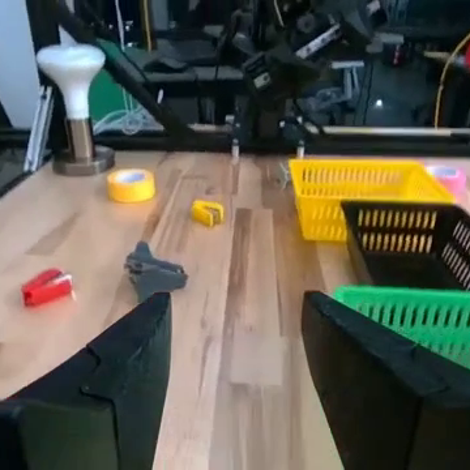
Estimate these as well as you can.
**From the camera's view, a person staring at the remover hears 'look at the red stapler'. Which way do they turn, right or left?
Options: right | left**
left

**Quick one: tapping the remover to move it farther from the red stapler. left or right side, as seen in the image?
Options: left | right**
left

